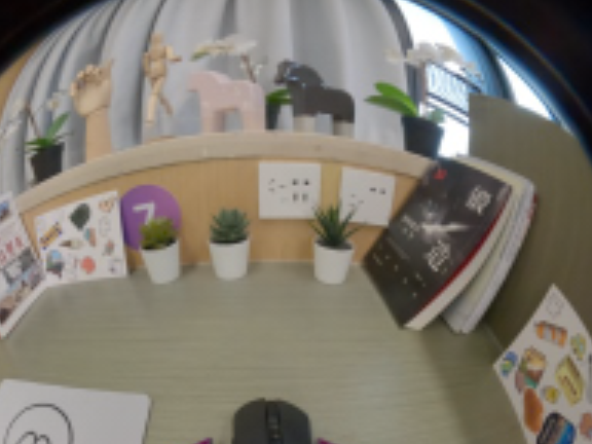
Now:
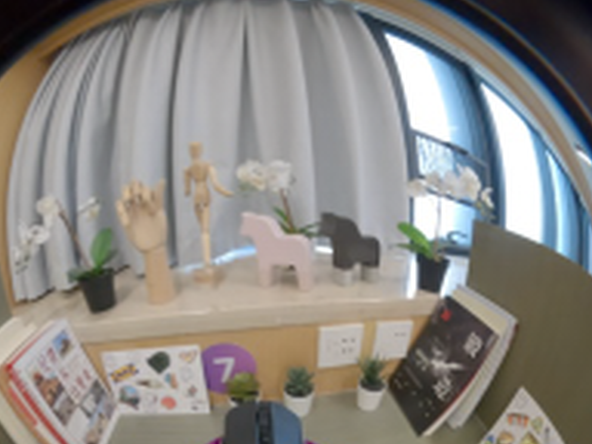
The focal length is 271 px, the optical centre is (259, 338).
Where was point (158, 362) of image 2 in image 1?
[80, 216]
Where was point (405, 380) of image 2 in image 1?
[386, 254]
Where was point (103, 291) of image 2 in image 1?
[49, 163]
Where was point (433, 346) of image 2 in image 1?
[424, 209]
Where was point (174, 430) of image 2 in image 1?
[84, 293]
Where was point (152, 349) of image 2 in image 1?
[75, 203]
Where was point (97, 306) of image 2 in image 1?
[41, 176]
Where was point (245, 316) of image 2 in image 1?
[166, 150]
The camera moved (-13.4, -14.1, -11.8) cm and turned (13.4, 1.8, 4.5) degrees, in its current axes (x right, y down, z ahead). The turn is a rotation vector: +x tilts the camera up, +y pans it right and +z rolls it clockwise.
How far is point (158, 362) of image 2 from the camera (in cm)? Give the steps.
Same point in image 1: (80, 216)
Lens distortion: too large to triangulate
Depth by eye ~ 48.3 cm
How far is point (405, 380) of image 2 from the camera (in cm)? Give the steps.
Same point in image 1: (386, 254)
Lens distortion: too large to triangulate
Depth by eye ~ 50.1 cm
